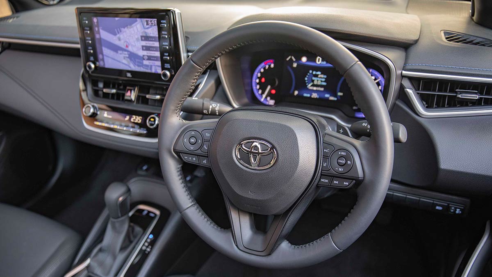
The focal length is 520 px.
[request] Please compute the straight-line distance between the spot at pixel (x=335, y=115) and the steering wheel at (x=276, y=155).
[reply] approx. 0.316 meters
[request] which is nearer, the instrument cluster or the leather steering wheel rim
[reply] the leather steering wheel rim
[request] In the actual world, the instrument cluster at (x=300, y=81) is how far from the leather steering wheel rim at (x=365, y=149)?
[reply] approx. 0.337 meters
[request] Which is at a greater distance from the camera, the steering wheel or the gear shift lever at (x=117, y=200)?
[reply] the gear shift lever
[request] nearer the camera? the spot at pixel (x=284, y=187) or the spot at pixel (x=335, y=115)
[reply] the spot at pixel (x=284, y=187)
